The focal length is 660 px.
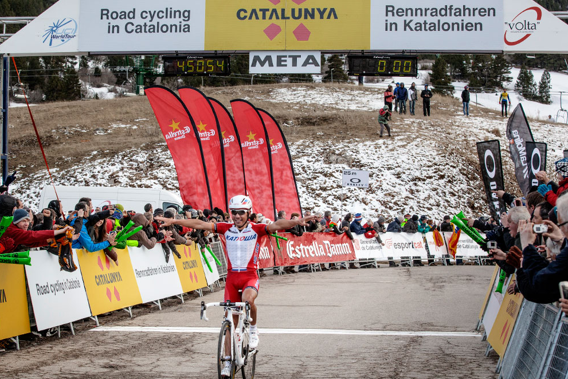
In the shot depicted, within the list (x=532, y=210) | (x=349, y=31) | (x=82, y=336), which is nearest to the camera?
(x=532, y=210)

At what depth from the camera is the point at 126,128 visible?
55.3 meters

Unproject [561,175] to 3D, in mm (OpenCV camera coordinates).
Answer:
(3763, -186, 9101)

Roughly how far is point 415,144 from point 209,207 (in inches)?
1207

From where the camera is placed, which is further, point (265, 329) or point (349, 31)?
point (349, 31)

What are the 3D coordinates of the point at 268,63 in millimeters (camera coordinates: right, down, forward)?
(-452, -3655, 19300)

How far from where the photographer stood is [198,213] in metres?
17.1

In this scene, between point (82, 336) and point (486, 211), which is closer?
point (82, 336)

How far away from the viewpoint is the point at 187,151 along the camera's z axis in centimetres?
2026

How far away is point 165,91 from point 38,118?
4585 cm

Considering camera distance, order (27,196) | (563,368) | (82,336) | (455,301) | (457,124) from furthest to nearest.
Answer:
1. (457,124)
2. (27,196)
3. (455,301)
4. (82,336)
5. (563,368)

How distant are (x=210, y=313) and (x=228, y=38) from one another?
30.7 feet

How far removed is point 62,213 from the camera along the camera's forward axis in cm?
1333

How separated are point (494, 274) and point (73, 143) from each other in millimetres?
45784

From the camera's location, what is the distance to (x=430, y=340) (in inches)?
380

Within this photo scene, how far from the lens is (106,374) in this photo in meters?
7.38

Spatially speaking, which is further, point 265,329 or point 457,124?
point 457,124

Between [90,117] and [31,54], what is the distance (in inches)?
1674

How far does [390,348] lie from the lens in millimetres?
9013

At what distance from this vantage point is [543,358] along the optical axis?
4.53 metres

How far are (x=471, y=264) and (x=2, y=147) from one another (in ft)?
65.0

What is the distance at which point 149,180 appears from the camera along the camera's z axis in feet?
137

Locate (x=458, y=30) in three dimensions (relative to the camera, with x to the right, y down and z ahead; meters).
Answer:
(5.04, -4.59, 19.34)
